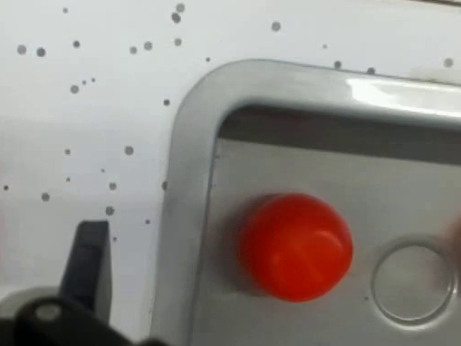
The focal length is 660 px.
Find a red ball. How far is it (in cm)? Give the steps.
Position in the image: (297, 236)
Edges: (257, 208), (334, 285)
Apparent size = sqrt((334 - 257)^2 + (285 - 208)^2) = 109 px
True size ≈ 4.5 cm
Distance from the camera = focal length * true size / apparent size = 660 * 4.5 / 109 = 27.2 cm
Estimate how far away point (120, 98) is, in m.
0.23
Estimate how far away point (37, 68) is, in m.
0.22
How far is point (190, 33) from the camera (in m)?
0.22
